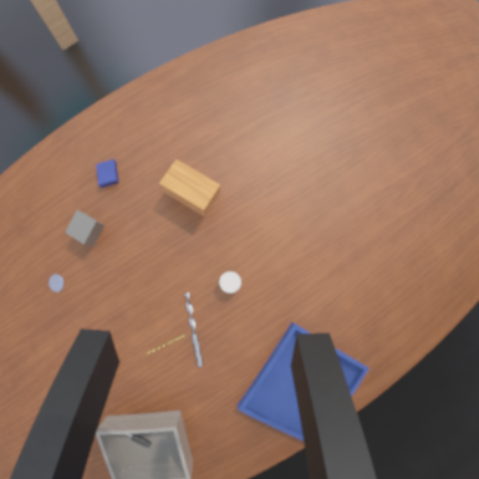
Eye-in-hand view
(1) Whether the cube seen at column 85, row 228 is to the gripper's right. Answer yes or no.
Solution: no
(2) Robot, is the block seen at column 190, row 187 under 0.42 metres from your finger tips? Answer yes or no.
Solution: yes
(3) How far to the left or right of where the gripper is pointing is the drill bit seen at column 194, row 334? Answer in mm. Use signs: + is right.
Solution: -33
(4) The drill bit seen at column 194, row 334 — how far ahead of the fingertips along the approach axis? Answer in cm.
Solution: 20.5
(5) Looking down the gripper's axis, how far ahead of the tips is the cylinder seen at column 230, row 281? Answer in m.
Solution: 0.227
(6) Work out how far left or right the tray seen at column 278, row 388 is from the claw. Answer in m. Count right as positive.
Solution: 0.075
